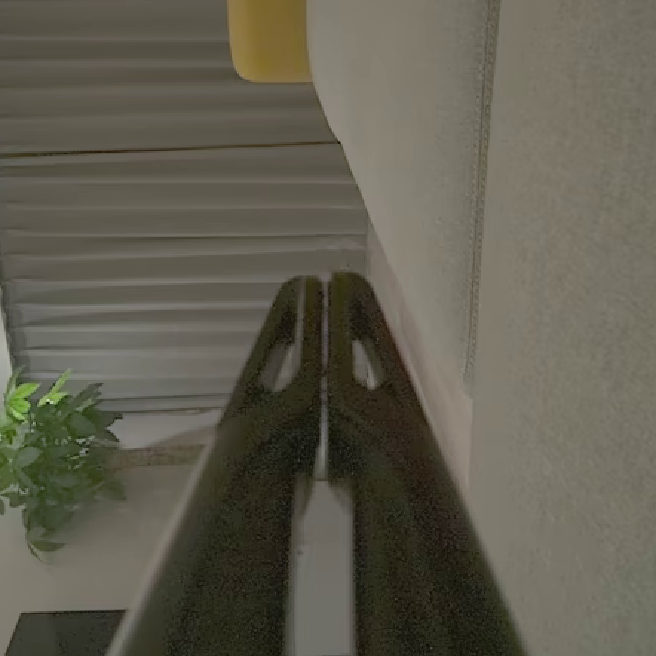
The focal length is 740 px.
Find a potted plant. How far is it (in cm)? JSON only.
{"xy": [49, 441], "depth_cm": 322.9}
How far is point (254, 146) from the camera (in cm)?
364.2
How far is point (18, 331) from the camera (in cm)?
386.0
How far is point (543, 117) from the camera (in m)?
0.310
